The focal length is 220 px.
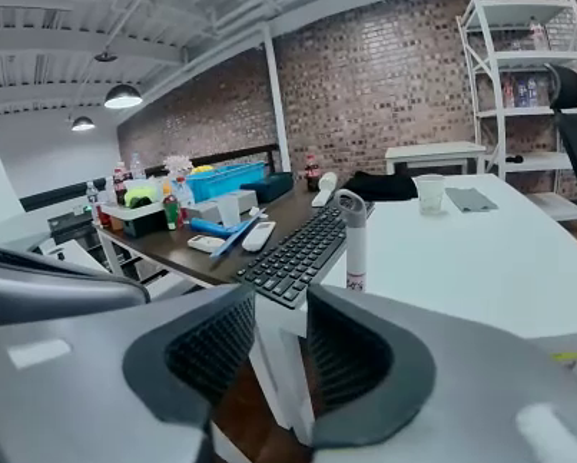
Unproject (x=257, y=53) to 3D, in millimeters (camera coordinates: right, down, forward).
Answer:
(-407, -2285, 2182)

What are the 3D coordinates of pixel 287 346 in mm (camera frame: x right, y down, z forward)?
(-2, 218, 406)

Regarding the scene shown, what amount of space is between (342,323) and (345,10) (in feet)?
9.297

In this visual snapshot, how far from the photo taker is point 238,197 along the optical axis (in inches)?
29.90

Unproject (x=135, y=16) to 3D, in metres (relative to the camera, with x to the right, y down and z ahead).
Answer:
(-1.939, -2.527, 1.449)

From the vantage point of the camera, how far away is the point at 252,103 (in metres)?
2.516

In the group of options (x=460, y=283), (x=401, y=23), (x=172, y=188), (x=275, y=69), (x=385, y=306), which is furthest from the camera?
(x=275, y=69)

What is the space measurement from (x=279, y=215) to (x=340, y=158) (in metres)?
1.870

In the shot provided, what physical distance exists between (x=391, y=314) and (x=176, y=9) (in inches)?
120.04

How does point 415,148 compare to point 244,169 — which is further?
point 415,148

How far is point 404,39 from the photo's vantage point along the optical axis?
4.820 ft

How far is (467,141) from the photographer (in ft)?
5.494

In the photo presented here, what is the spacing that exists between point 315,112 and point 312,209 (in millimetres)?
1973

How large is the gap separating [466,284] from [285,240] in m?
0.329

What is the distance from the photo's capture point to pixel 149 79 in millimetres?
3250

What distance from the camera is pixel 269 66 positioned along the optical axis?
2.058 meters

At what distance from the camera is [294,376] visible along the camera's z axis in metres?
0.448

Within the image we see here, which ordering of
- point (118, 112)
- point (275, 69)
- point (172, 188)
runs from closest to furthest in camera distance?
1. point (172, 188)
2. point (275, 69)
3. point (118, 112)

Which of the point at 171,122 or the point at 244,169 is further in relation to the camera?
the point at 171,122

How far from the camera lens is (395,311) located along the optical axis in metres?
0.083

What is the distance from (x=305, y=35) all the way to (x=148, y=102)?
366.0 centimetres

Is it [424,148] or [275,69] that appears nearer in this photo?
[424,148]

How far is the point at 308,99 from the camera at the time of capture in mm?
2168
